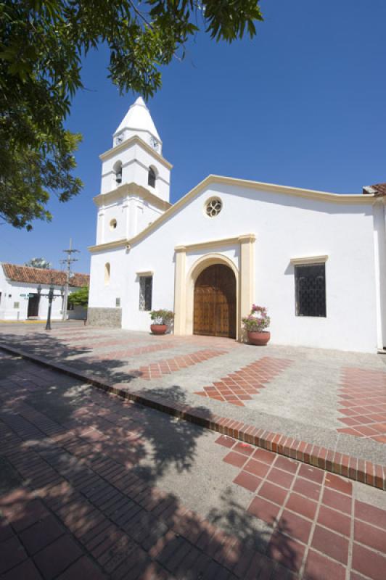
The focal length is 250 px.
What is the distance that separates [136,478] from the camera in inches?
82.4

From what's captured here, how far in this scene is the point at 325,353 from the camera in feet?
24.7

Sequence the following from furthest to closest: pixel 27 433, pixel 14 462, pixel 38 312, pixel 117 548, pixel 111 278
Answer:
pixel 38 312
pixel 111 278
pixel 27 433
pixel 14 462
pixel 117 548

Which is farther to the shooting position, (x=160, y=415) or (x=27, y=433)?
(x=160, y=415)

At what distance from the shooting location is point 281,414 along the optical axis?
323 centimetres

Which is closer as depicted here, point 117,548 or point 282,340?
point 117,548

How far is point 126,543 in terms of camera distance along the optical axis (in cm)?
153

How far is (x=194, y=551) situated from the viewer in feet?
4.88

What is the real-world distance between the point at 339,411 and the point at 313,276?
20.5 feet

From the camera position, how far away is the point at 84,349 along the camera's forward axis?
7.37 meters

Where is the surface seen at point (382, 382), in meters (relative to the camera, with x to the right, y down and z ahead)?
(3.66, 1.79, 4.75)

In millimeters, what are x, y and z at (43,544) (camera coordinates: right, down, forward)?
(-920, 1561, 1506)

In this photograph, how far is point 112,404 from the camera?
143 inches

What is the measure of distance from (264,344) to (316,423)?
5.99 meters

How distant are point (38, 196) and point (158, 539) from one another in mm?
8833

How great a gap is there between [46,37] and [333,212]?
8.76m

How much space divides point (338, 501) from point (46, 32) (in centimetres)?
510

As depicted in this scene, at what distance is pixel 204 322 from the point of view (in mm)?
11625

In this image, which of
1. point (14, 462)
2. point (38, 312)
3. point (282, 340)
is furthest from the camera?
point (38, 312)

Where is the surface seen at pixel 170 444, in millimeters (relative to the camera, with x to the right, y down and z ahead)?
(-235, 1644, 2604)

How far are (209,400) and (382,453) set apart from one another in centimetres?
204

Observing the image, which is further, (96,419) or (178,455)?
(96,419)

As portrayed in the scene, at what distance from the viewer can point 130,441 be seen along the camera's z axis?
2.66 meters
